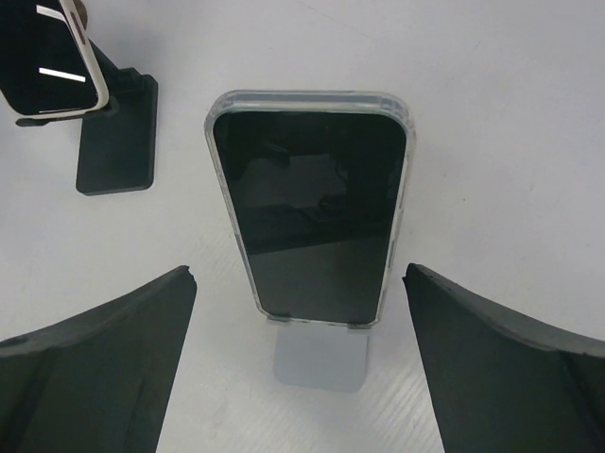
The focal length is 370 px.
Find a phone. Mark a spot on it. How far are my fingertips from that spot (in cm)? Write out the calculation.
Where the fingertips would meet: pixel (300, 275), depth ≈ 14.9 cm
Phone: pixel (312, 164), depth ≈ 13.9 cm
Forward = object depth - fingertip depth = 13.9 - 14.9 = -1.0 cm
Right of the fingertips ≈ 0.5 cm
Down from the fingertips ≈ -4.3 cm
Distance = √(forward² + right² + down²) = √((-1.0)² + 0.5² + (-4.3)²) = 4.4 cm
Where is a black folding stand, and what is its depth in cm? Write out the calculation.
Pixel: (116, 159)
Edges: (78, 158), (153, 78)
Apparent span = √((153 - 78)² + (158 - 78)²) = 110 px
True span ≈ 10.1 cm
Distance = focal length · true span / apparent span = 370 · 10.1 / 110 = 34.0 cm
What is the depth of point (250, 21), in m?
0.357
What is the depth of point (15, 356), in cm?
6.3
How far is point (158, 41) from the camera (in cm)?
36.5
